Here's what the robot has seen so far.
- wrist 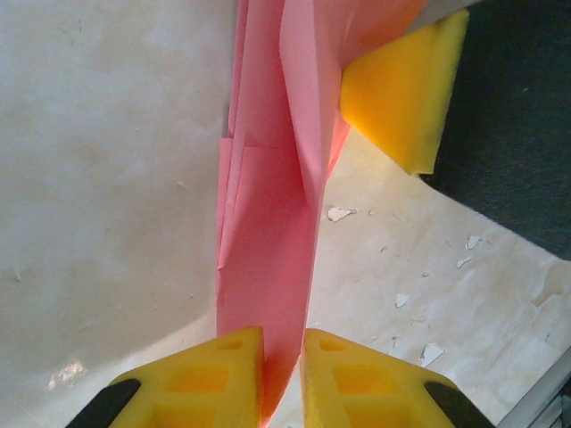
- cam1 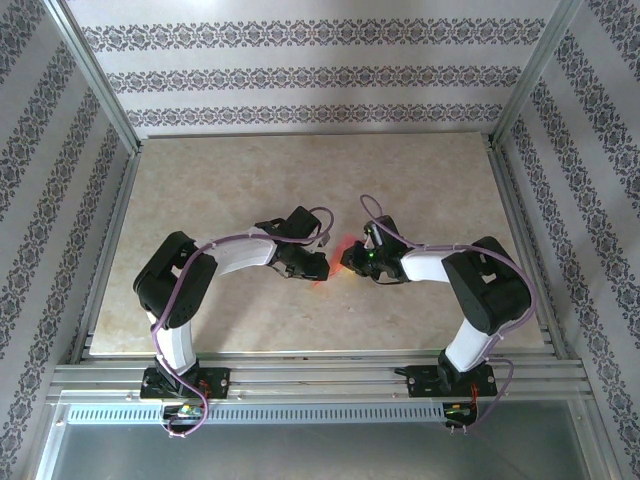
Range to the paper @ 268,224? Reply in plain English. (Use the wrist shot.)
The camera depth at the paper @ 268,224 is 0.105 meters.
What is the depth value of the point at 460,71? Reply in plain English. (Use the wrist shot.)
The point at 460,71 sits 0.070 meters from the camera.
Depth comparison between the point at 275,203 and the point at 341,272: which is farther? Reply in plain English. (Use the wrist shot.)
Of the point at 275,203 and the point at 341,272, the one farther from the camera is the point at 341,272.
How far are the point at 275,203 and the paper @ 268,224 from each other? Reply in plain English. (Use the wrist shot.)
Measured point to point, the point at 275,203 and the paper @ 268,224 are 0.006 meters apart.
